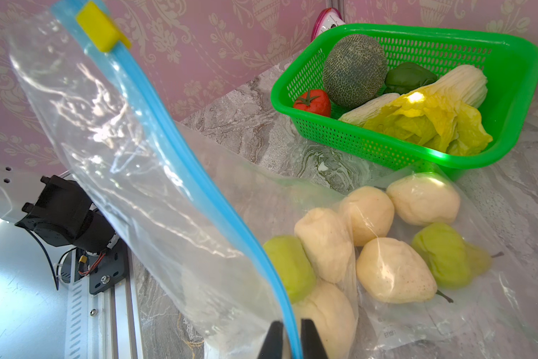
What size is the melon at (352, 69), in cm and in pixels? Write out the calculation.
Real size ≈ 11.0 cm
Edge pixels: (327, 57), (382, 84)
Apparent size = sqrt((382 - 327)^2 + (84 - 57)^2) = 61 px
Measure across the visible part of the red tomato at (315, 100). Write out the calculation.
Real size ≈ 6.1 cm
Edge pixels: (300, 97), (330, 104)
Apparent size = sqrt((330 - 300)^2 + (104 - 97)^2) = 31 px
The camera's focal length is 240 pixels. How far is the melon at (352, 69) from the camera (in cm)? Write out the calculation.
Distance from the camera = focal length * real size / apparent size = 240 * 11.0 / 61 = 43.3 cm
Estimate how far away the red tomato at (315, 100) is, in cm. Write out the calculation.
Distance from the camera = focal length * real size / apparent size = 240 * 6.1 / 31 = 47.2 cm
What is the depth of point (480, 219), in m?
0.34
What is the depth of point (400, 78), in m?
0.44
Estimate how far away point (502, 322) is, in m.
0.28
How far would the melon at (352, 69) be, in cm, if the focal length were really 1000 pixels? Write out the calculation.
Distance from the camera = focal length * real size / apparent size = 1000 * 11.0 / 61 = 180.3 cm
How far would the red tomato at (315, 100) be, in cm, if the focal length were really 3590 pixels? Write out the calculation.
Distance from the camera = focal length * real size / apparent size = 3590 * 6.1 / 31 = 706.4 cm
